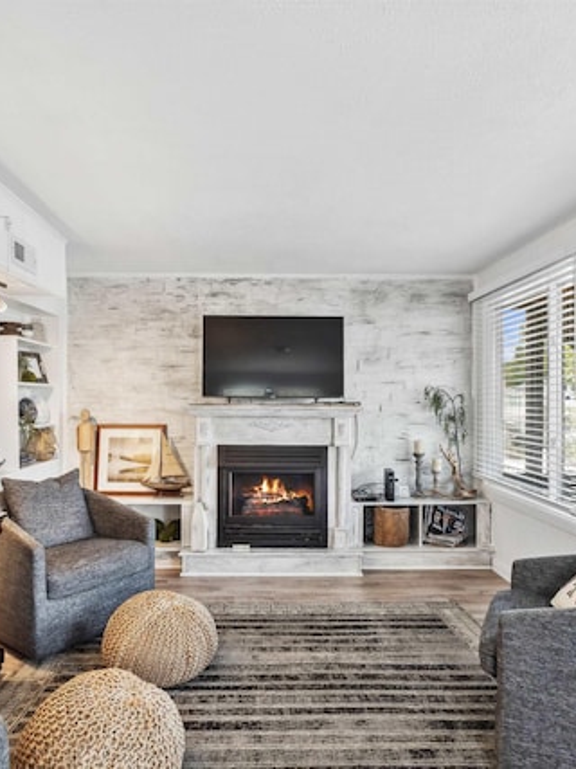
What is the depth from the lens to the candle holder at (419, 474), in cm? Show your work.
Edges: (418, 452), (418, 496)
True span across the line of sight ~ 37.6 cm
Span in the image = 496 - 452 = 44 px
Focal length ~ 550 px
Distance = focal length * true span / span in the image = 550 * 37.6 / 44 = 470.0 cm
